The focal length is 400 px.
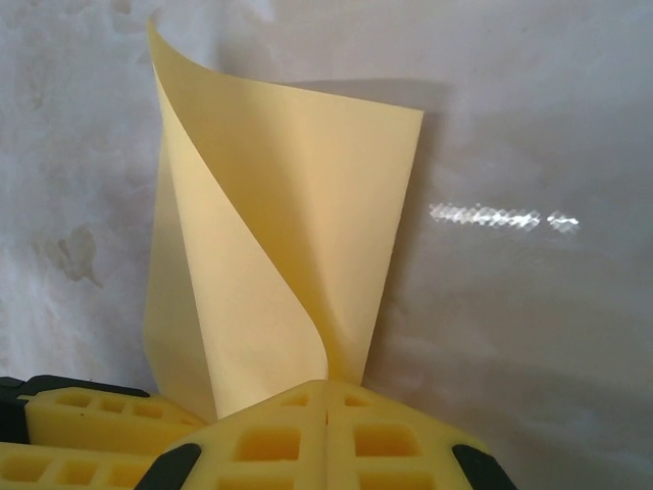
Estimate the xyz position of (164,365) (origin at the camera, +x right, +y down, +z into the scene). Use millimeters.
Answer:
(-61, 44, 150)

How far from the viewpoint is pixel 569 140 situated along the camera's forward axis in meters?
0.069

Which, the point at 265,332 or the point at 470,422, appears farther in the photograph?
the point at 265,332

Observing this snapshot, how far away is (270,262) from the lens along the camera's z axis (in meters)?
0.103

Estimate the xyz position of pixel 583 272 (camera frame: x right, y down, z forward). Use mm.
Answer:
(45, 4, 70)

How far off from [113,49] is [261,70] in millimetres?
78

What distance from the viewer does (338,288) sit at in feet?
0.316

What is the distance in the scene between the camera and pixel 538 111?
0.233 feet

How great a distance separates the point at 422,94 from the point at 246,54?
0.054m

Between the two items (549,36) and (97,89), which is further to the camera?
(97,89)

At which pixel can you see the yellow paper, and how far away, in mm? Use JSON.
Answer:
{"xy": [306, 204], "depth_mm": 98}

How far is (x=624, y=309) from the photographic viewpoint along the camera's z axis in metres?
0.067

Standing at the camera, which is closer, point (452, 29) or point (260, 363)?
point (452, 29)

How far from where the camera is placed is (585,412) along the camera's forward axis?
7.2cm

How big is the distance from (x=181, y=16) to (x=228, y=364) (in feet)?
0.353

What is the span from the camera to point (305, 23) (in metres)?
0.097

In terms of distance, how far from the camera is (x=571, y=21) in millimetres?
66

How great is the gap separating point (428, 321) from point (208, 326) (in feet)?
0.215
